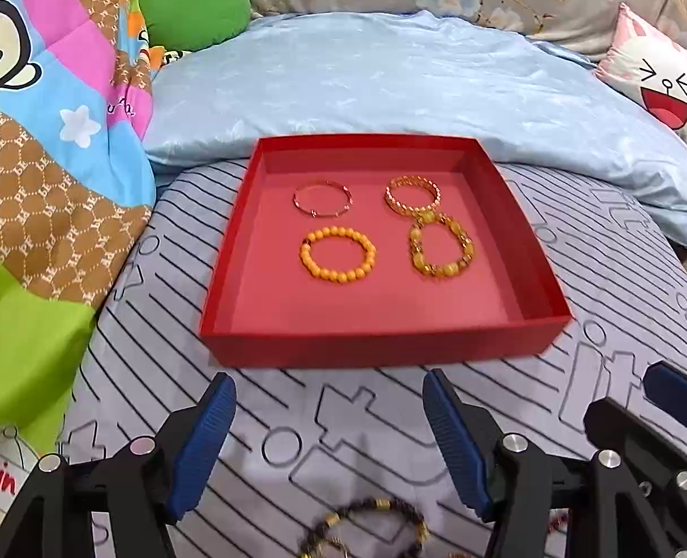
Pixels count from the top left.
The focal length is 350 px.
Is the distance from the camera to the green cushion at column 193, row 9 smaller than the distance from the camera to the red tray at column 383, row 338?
no
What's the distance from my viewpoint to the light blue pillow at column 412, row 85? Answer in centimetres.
47.9
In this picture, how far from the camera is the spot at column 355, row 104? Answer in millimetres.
421
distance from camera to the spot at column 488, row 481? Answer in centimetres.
6.5
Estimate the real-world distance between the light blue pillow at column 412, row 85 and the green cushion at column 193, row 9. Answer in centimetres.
65.8
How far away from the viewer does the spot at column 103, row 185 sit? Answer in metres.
0.320
